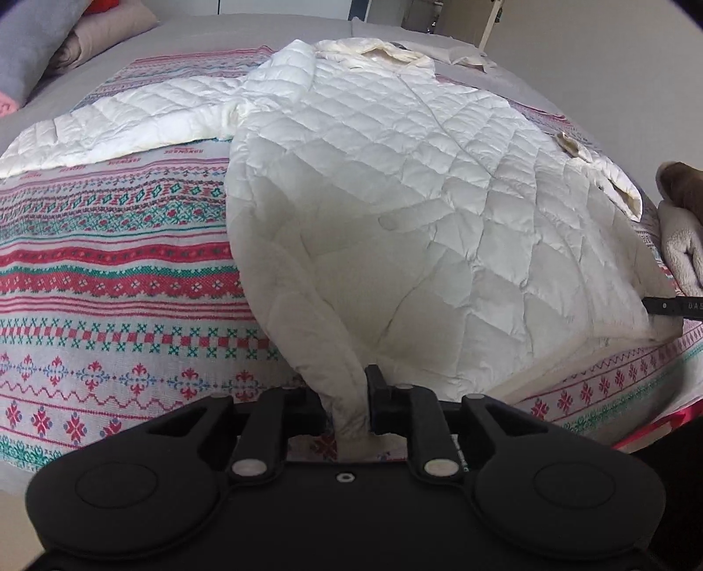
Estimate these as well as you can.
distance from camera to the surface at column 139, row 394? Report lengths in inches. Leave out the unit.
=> 5.4
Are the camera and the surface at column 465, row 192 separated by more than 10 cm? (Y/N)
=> Y
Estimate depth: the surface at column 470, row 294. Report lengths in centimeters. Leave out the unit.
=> 18.1
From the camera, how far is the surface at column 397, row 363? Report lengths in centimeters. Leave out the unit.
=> 15.9
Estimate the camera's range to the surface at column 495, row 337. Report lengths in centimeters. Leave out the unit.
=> 16.6
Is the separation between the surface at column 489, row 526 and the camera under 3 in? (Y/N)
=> Y
